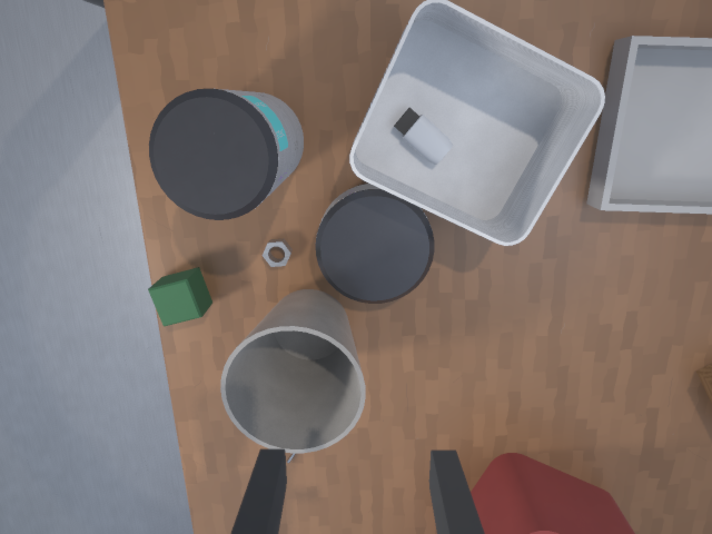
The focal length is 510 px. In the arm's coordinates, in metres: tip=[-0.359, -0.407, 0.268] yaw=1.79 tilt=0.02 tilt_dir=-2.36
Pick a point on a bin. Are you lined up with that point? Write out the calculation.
Bin: pixel (486, 120)
Where the gripper would land: (363, 231)
Error right in the picture ≈ 0.088 m
Error up in the picture ≈ 0.073 m
Picture right, in the arm's axes = (cos(yaw), sin(yaw)) = (cos(1.79), sin(1.79)) = (-0.217, 0.976)
Picture up, in the arm's axes = (-sin(yaw), cos(yaw)) = (-0.976, -0.217)
Move = error right × picture right + error up × picture up = 0.088 × (-0.217, 0.976) + 0.073 × (-0.976, -0.217) = (-0.090, 0.070) m
New position = tip + move = (-0.359, -0.407) + (-0.090, 0.070) = (-0.449, -0.337) m
Length of the move = √((-0.090)² + 0.070²) = 0.114 m
Lined up (within 0.02 m)? 0.114 ≥ 0.02, so no
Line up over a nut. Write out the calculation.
Nut: pixel (272, 258)
Where the gripper would land: (363, 231)
Error right in the picture ≈ -0.070 m
Error up in the picture ≈ -0.029 m
Picture right, in the arm's axes = (cos(yaw), sin(yaw)) = (cos(1.79), sin(1.79)) = (-0.217, 0.976)
Picture up, in the arm's axes = (-sin(yaw), cos(yaw)) = (-0.976, -0.217)
Move = error right × picture right + error up × picture up = -0.070 × (-0.217, 0.976) + (-0.029) × (-0.976, -0.217) = (0.043, -0.062) m
New position = tip + move = (-0.359, -0.407) + (0.043, -0.062) = (-0.316, -0.469) m
Length of the move = √(0.043² + (-0.062)²) = 0.075 m
Lined up before the move (within 0.02 m)? 0.075 ≥ 0.02, so no
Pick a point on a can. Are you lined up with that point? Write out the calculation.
Can: pixel (374, 245)
Where the gripper would land: (363, 231)
Error right in the picture ≈ 0.008 m
Error up in the picture ≈ -0.010 m
Picture right, in the arm's axes = (cos(yaw), sin(yaw)) = (cos(1.79), sin(1.79)) = (-0.217, 0.976)
Picture up, in the arm's axes = (-sin(yaw), cos(yaw)) = (-0.976, -0.217)
Move = error right × picture right + error up × picture up = 0.008 × (-0.217, 0.976) + (-0.010) × (-0.976, -0.217) = (0.008, 0.010) m
New position = tip + move = (-0.359, -0.407) + (0.008, 0.010) = (-0.351, -0.397) m
Length of the move = √(0.008² + 0.010²) = 0.013 m
Lined up (within 0.02 m)? 0.013 < 0.02, so yes
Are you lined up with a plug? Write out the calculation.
Plug: pixel (423, 136)
Where the gripper would land: (363, 231)
Error right in the picture ≈ 0.042 m
Error up in the picture ≈ 0.063 m
Picture right, in the arm's axes = (cos(yaw), sin(yaw)) = (cos(1.79), sin(1.79)) = (-0.217, 0.976)
Picture up, in the arm's axes = (-sin(yaw), cos(yaw)) = (-0.976, -0.217)
Move = error right × picture right + error up × picture up = 0.042 × (-0.217, 0.976) + 0.063 × (-0.976, -0.217) = (-0.071, 0.027) m
New position = tip + move = (-0.359, -0.407) + (-0.071, 0.027) = (-0.430, -0.380) m
Length of the move = √((-0.071)² + 0.027²) = 0.076 m
Lined up (within 0.02 m)? 0.076 ≥ 0.02, so no
